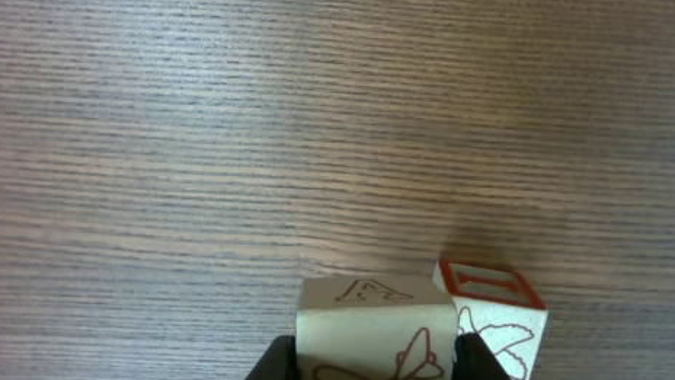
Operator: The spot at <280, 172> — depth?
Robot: 16 cm.
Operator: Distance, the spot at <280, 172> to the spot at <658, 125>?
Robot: 12 cm.
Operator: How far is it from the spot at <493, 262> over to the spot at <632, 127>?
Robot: 6 cm.
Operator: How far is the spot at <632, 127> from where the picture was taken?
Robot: 14 cm.
